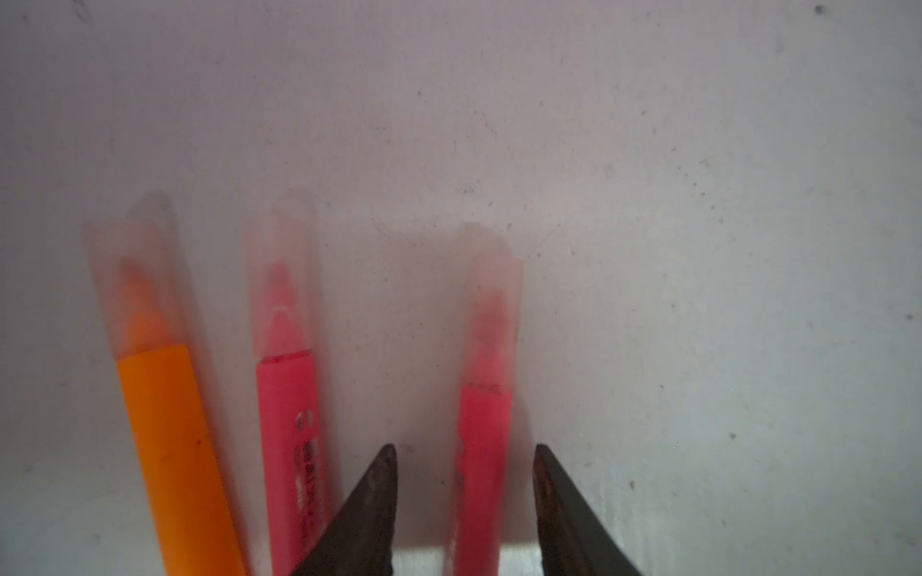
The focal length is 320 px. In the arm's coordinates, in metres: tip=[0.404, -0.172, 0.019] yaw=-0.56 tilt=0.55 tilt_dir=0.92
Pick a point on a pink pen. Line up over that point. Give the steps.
Pink pen: at (482, 450)
Going straight down, the gripper lands at: (463, 465)
Gap right in the image ≈ 0.005 m
Gap up in the image ≈ 0.005 m
Image right, in the arm's axes = (cos(yaw), sin(yaw)) = (cos(-0.56), sin(-0.56)) = (0.847, -0.531)
Image up, in the arm's axes = (-sin(yaw), cos(yaw)) = (0.531, 0.847)
Move = gap right · image right + gap up · image up = 0.005 · (0.847, -0.531) + 0.005 · (0.531, 0.847) = (0.007, 0.002) m
Target = tip + move = (0.404, -0.172) + (0.007, 0.002) = (0.411, -0.170) m
Length of the move = √(0.007² + 0.002²) = 0.007 m
Lined up before the move (within 0.02 m)? 0.007 < 0.02, so yes
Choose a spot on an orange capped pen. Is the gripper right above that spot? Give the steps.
Orange capped pen: at (170, 450)
Going straight down, the gripper lands at: (463, 465)
Gap right in the image ≈ -0.081 m
Gap up in the image ≈ 0.007 m
Image right, in the arm's axes = (cos(yaw), sin(yaw)) = (cos(-0.56), sin(-0.56)) = (0.847, -0.531)
Image up, in the arm's axes = (-sin(yaw), cos(yaw)) = (0.531, 0.847)
Move = gap right · image right + gap up · image up = -0.081 · (0.847, -0.531) + 0.007 · (0.531, 0.847) = (-0.065, 0.049) m
Target = tip + move = (0.404, -0.172) + (-0.065, 0.049) = (0.339, -0.123) m
Length of the move = √((-0.065)² + 0.049²) = 0.081 m
Lined up (within 0.02 m)? 0.081 ≥ 0.02, so no
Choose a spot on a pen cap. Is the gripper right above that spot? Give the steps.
Pen cap: at (491, 300)
Going straight down, the gripper lands at: (463, 465)
Gap right in the image ≈ 0.009 m
Gap up in the image ≈ 0.046 m
Image right, in the arm's axes = (cos(yaw), sin(yaw)) = (cos(-0.56), sin(-0.56)) = (0.847, -0.531)
Image up, in the arm's axes = (-sin(yaw), cos(yaw)) = (0.531, 0.847)
Move = gap right · image right + gap up · image up = 0.009 · (0.847, -0.531) + 0.046 · (0.531, 0.847) = (0.032, 0.034) m
Target = tip + move = (0.404, -0.172) + (0.032, 0.034) = (0.436, -0.138) m
Length of the move = √(0.032² + 0.034²) = 0.047 m
Lined up (within 0.02 m)? 0.047 ≥ 0.02, so no
